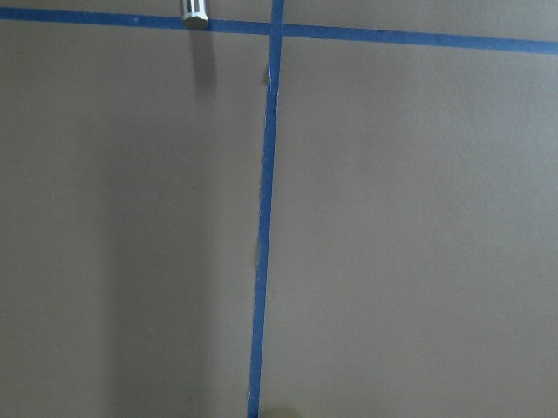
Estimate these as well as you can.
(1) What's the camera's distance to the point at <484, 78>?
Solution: 13.5 inches.
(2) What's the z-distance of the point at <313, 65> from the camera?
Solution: 13.5 inches.
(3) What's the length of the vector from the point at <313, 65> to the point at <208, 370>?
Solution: 11.2 inches.
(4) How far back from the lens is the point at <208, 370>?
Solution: 14.3 inches.
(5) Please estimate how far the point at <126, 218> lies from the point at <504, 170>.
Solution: 13.0 inches.
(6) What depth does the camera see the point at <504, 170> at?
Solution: 13.8 inches.
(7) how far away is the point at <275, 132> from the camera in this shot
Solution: 13.6 inches.
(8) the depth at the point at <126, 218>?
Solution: 13.8 inches.
